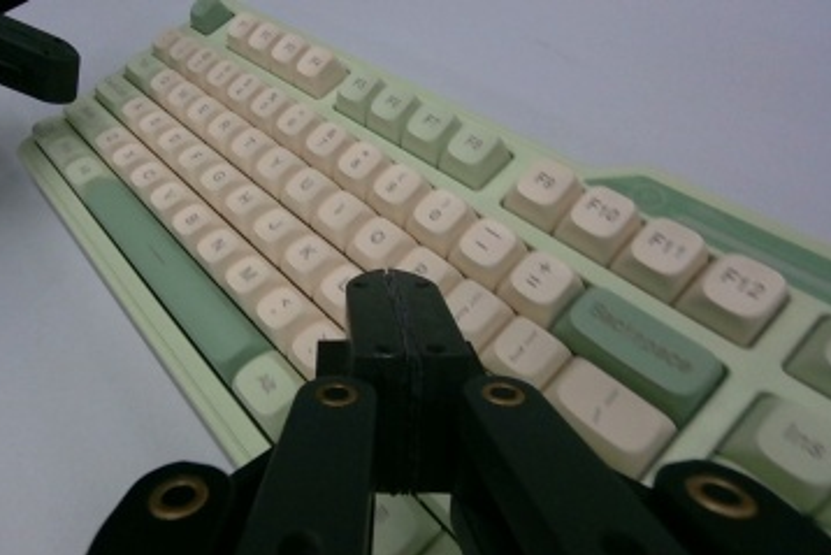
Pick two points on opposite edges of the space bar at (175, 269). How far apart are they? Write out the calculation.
Actual size ≈ 1.6 cm
Opposite edges: (154, 289), (189, 258)
Size in the image = sqrt((189 - 154)^2 + (289 - 258)^2) = 47 px
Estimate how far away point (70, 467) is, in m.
0.173
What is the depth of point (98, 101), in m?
0.258
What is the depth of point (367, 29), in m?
0.291
